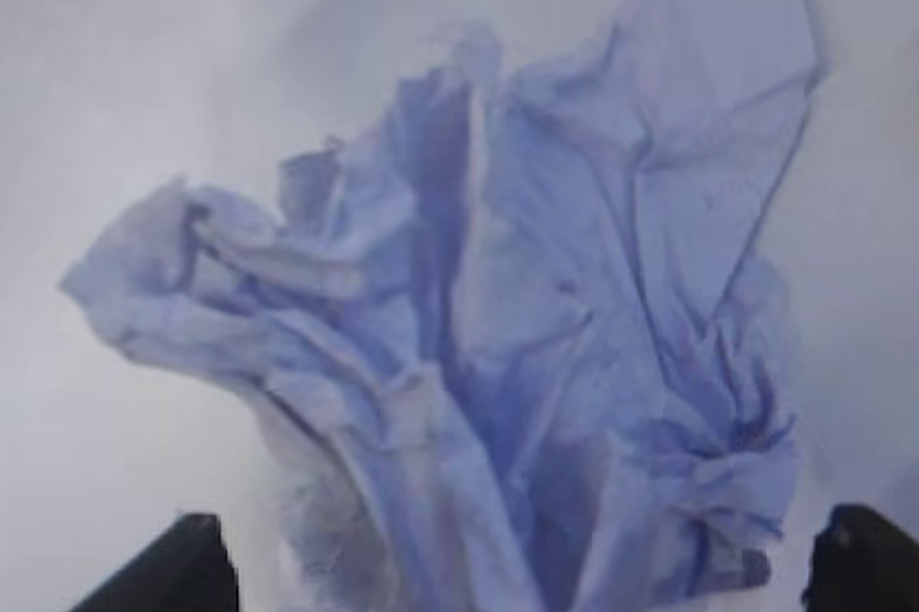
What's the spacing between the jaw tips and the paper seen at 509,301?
The gap is 2.9 centimetres.
